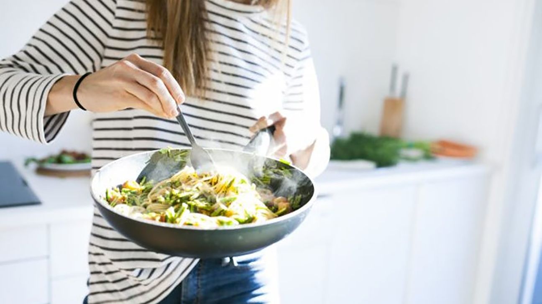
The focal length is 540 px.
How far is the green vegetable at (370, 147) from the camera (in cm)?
201.4
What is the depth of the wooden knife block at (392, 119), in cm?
233.4
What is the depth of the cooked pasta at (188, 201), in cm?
70.1
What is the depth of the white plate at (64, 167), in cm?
152.1
